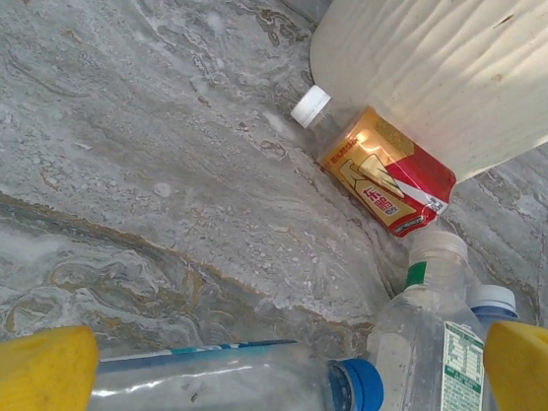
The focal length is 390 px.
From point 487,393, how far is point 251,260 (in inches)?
6.15

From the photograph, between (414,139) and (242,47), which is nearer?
(414,139)

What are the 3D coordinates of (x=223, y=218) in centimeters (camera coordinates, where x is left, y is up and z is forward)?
(3.3, -0.8, 25.6)

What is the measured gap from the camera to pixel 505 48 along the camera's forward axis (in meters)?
0.225

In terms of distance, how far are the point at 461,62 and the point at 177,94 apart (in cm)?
19.5

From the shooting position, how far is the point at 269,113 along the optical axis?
31.4cm

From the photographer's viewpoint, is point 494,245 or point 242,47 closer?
point 242,47

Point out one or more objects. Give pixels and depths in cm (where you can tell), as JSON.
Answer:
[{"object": "clear blue-capped bottle", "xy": [347, 390]}, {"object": "orange-red labelled bottle", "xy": [386, 171], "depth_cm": 27.2}, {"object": "bin", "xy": [465, 52], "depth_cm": 23.8}]

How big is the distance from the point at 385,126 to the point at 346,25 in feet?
0.297

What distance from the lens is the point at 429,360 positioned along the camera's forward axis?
0.211 m

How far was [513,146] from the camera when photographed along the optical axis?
0.958 ft

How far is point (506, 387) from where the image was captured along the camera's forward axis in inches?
3.32

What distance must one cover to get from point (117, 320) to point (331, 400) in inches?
5.30

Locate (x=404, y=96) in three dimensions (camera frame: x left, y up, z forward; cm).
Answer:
(-9.7, 8.1, 28.2)

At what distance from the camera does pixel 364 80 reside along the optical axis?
29.8 cm

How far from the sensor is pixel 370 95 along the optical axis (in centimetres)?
30.0

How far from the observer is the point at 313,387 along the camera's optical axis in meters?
0.234

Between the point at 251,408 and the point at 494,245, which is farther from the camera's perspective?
the point at 494,245
